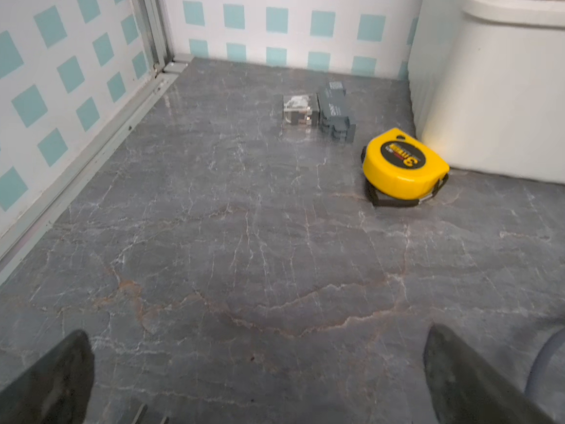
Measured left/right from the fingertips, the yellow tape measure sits 113 millimetres right.
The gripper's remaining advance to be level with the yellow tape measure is 157 millimetres.
